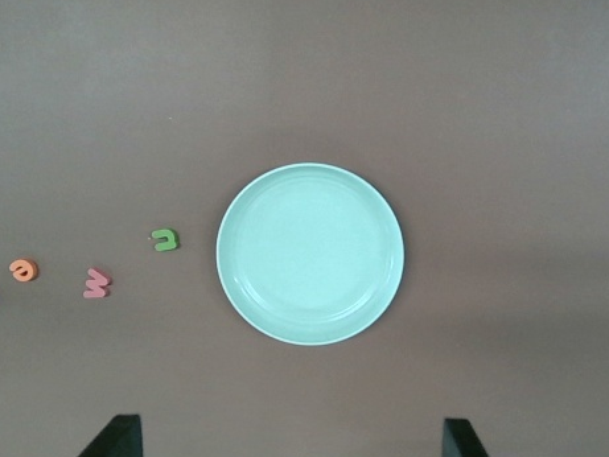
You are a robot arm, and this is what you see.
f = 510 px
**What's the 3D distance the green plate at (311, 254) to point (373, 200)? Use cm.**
9.1 cm

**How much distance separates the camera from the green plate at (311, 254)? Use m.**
0.559 m

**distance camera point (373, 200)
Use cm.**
53.0 cm

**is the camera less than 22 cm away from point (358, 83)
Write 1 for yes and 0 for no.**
0

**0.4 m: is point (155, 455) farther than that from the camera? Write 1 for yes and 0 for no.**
1

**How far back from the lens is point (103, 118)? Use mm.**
555 mm

